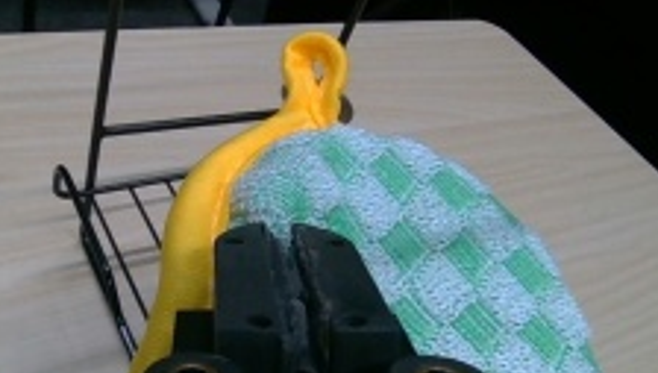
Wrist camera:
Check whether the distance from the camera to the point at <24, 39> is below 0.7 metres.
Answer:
yes
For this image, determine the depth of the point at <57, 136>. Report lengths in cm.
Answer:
32.3
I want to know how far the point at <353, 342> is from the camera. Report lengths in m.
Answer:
0.079
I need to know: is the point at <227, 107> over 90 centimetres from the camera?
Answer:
no
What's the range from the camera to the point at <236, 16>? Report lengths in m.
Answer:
1.679
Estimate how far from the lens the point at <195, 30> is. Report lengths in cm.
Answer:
44.0
